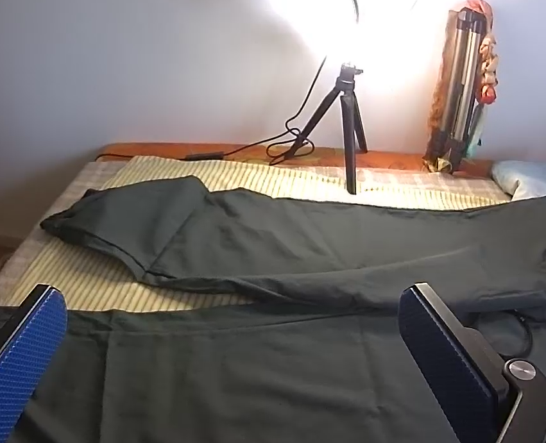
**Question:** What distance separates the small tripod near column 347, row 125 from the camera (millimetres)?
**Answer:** The small tripod near column 347, row 125 sits about 622 mm away.

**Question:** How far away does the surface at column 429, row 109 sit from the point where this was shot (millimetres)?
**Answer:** Approximately 722 mm.

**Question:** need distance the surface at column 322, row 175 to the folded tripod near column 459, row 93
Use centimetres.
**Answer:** Looks like 29.9 cm.

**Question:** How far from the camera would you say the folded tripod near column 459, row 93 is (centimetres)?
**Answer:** Its depth is about 63.3 cm.

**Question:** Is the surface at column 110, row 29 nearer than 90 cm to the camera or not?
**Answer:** Yes.

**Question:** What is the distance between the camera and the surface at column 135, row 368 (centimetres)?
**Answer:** 34.9 cm.

